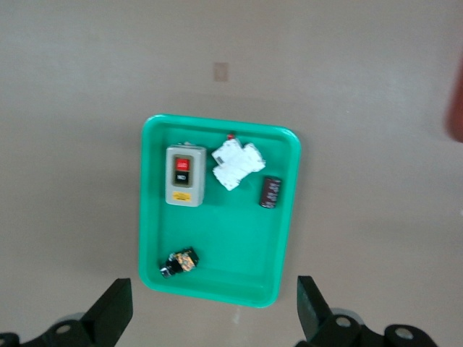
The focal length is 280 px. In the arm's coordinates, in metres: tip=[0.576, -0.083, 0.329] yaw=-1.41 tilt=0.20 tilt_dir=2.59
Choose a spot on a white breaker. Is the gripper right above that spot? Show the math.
White breaker: pixel (235, 163)
Going straight down, the gripper lands at: (251, 171)
Error right in the image ≈ -0.025 m
Error up in the image ≈ 0.013 m
Image right, in the arm's axes = (cos(yaw), sin(yaw)) = (cos(-1.41), sin(-1.41)) = (0.160, -0.987)
Image up, in the arm's axes = (-sin(yaw), cos(yaw)) = (0.987, 0.160)
Move = error right * image right + error up * image up = -0.025 * (0.160, -0.987) + 0.013 * (0.987, 0.160) = (0.009, 0.027) m
Goal = tip + move = (0.576, -0.083) + (0.009, 0.027) = (0.585, -0.056) m
Length of the move = sqrt(0.009^2 + 0.027^2) = 0.028 m
Lined up (within 0.02 m)? 0.028 >= 0.02, so no
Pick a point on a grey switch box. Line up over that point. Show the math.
Grey switch box: pixel (184, 176)
Going straight down, the gripper lands at: (251, 171)
Error right in the image ≈ -0.105 m
Error up in the image ≈ -0.005 m
Image right, in the arm's axes = (cos(yaw), sin(yaw)) = (cos(-1.41), sin(-1.41)) = (0.160, -0.987)
Image up, in the arm's axes = (-sin(yaw), cos(yaw)) = (0.987, 0.160)
Move = error right * image right + error up * image up = -0.105 * (0.160, -0.987) + (-0.005) * (0.987, 0.160) = (-0.022, 0.103) m
Goal = tip + move = (0.576, -0.083) + (-0.022, 0.103) = (0.554, 0.020) m
Length of the move = sqrt((-0.022)^2 + 0.103^2) = 0.105 m
Already lined up (within 0.02 m)? 0.105 >= 0.02, so no
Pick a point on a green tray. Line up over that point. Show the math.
Green tray: pixel (216, 282)
Going straight down, the gripper lands at: (251, 171)
Error right in the image ≈ -0.069 m
Error up in the image ≈ -0.226 m
Image right, in the arm's axes = (cos(yaw), sin(yaw)) = (cos(-1.41), sin(-1.41)) = (0.160, -0.987)
Image up, in the arm's axes = (-sin(yaw), cos(yaw)) = (0.987, 0.160)
Move = error right * image right + error up * image up = -0.069 * (0.160, -0.987) + (-0.226) * (0.987, 0.160) = (-0.234, 0.032) m
Goal = tip + move = (0.576, -0.083) + (-0.234, 0.032) = (0.342, -0.051) m
Length of the move = sqrt((-0.234)^2 + 0.032^2) = 0.236 m
Already lined up (within 0.02 m)? 0.236 >= 0.02, so no
